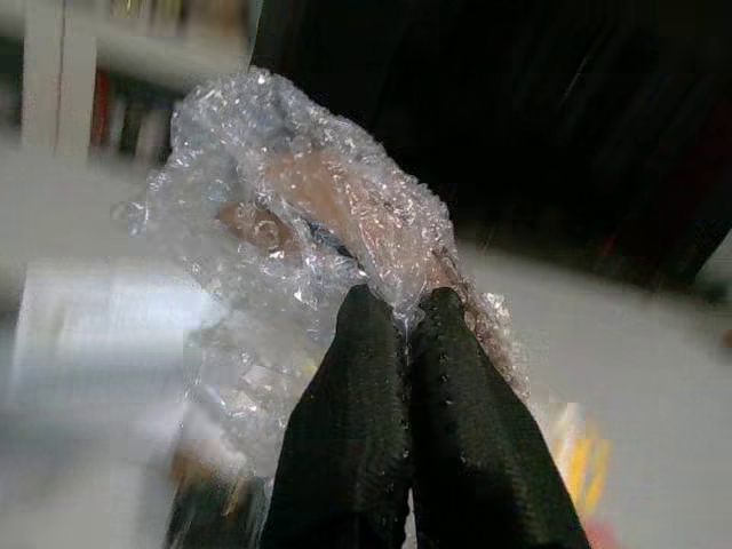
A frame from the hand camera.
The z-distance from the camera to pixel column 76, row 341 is 30.9 cm.
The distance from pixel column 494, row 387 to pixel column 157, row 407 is 28.0 cm.
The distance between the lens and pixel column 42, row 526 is 21.5 cm.
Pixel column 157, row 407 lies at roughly 29.1 cm from the camera.
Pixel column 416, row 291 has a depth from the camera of 9.5 cm.
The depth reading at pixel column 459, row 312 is 8.7 cm.
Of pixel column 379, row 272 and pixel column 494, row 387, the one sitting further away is pixel column 379, row 272.
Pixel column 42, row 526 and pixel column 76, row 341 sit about 12.7 cm from each other.
